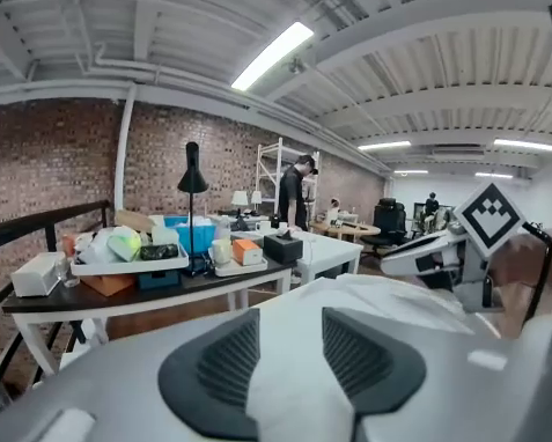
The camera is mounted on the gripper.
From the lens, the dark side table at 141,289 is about 0.49 m away.
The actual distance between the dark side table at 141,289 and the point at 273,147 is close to 2.74 m.
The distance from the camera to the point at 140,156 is 2.03 m.
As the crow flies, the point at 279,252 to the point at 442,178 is 6.62 m.
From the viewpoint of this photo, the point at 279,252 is 0.84 m away.
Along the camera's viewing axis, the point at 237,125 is 2.82 m out.
